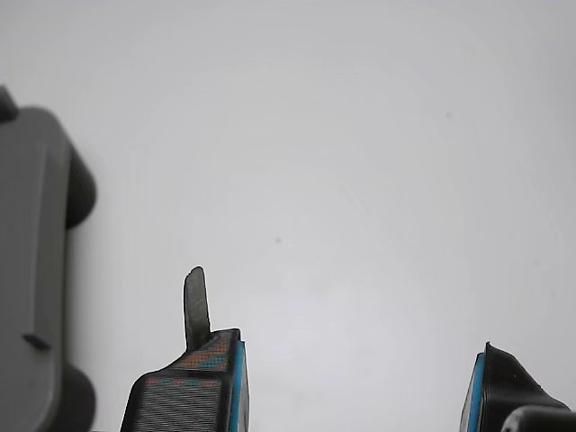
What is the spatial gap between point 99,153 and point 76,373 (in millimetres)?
131

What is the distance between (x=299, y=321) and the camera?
29.4 cm

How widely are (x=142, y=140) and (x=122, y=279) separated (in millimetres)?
84

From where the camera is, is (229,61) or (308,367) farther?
(229,61)

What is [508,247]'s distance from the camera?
30.2 centimetres

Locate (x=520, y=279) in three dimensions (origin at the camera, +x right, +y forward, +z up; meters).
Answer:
(0.112, 0.294, -0.025)

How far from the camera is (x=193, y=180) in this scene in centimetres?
33.0

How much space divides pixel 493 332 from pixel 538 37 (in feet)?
0.674

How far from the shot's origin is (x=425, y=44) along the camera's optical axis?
1.191ft

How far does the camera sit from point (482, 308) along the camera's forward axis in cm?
29.0

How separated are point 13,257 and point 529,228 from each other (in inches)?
10.07

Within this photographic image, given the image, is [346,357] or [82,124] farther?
[82,124]

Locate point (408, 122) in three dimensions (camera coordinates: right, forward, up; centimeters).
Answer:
(6.1, 33.8, 6.0)

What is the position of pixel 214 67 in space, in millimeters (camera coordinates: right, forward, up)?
(-51, 363, 99)

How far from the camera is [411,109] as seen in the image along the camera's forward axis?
0.342 m

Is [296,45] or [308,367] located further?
[296,45]

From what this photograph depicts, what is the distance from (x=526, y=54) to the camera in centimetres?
35.7

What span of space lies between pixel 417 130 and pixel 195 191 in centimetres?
12.5

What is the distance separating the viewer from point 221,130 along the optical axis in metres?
0.343

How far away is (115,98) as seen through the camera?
1.178 ft

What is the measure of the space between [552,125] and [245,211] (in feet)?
0.606
